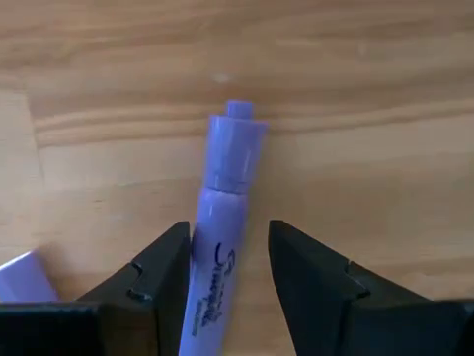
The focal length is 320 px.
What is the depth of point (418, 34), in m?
0.103
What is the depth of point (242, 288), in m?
0.124
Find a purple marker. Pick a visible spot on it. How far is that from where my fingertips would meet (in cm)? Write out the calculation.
Where the fingertips would meet: pixel (234, 233), depth ≈ 10.9 cm
Purple marker: pixel (234, 136), depth ≈ 10.4 cm
Forward = object depth - fingertip depth = 10.4 - 10.9 = -0.5 cm
Right of the fingertips ≈ 0.0 cm
Down from the fingertips ≈ -3.2 cm
Distance = √(forward² + right² + down²) = √((-0.5)² + 0.0² + (-3.2)²) = 3.2 cm
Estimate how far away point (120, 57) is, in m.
0.115
